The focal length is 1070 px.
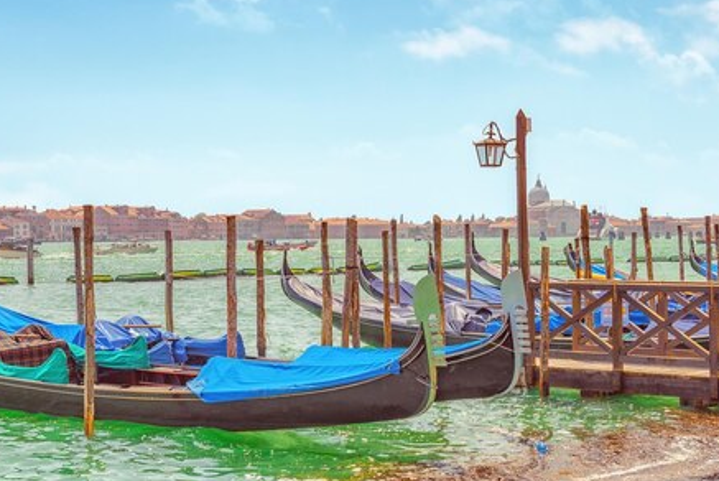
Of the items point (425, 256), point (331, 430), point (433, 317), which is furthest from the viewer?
point (425, 256)

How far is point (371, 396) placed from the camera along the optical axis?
291 inches

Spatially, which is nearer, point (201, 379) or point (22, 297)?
point (201, 379)

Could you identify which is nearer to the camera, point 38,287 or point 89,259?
point 89,259

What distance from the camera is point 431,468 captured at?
7159mm

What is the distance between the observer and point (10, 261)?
219 ft

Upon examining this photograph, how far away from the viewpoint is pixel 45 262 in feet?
204

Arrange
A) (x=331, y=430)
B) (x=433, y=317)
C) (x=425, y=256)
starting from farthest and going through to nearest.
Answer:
(x=425, y=256) > (x=331, y=430) > (x=433, y=317)

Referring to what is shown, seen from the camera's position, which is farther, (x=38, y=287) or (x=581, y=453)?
(x=38, y=287)

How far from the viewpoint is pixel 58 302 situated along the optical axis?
2758 centimetres

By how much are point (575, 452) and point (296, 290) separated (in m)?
7.44

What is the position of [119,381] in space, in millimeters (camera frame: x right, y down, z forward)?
(-2138, 1253, 9512)

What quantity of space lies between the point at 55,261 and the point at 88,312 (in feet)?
194

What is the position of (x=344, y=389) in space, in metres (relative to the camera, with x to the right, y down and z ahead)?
(-0.10, 1.03, 7.47)

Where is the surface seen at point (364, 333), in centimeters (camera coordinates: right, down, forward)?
(6, 116, 1349)

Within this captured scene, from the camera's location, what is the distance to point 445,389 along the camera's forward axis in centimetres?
766

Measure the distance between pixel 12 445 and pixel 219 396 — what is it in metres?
1.75

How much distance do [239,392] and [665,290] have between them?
362 cm

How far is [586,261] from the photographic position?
12.1 meters

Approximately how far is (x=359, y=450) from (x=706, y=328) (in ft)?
14.9

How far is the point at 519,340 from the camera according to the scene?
296 inches

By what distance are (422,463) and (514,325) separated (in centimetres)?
114

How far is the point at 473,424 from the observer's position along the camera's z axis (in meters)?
8.77
